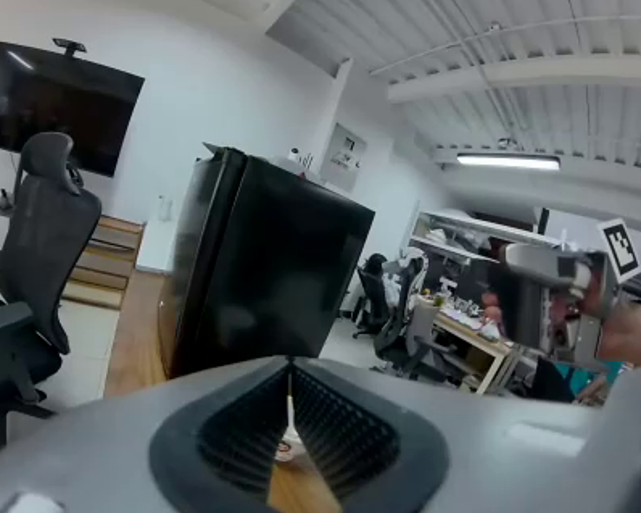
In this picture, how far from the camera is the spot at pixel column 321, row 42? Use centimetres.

195.0 cm.

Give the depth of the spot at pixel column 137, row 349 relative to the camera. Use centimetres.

45.4 cm.

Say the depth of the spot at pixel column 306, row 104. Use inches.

84.7 in.

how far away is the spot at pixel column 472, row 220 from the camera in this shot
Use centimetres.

314.1 cm.

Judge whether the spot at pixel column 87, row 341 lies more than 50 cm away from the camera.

Yes.

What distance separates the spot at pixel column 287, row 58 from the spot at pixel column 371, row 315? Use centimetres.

282.6 cm.

